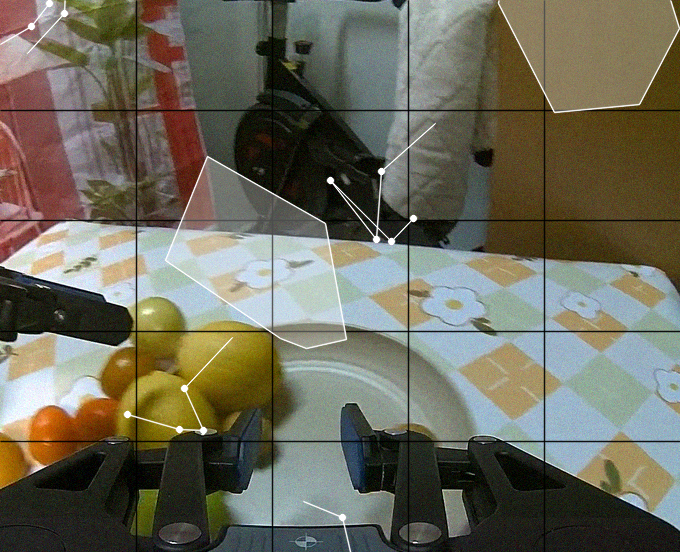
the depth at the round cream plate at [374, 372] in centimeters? approximately 24.9 centimetres
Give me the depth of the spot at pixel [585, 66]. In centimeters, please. approximately 35.3 centimetres
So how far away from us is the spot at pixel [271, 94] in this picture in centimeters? approximately 115.0 centimetres
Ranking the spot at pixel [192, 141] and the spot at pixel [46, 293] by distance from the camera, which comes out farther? the spot at pixel [192, 141]
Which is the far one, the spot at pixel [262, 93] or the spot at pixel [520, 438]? the spot at pixel [262, 93]
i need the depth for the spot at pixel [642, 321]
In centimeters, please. approximately 29.2 centimetres
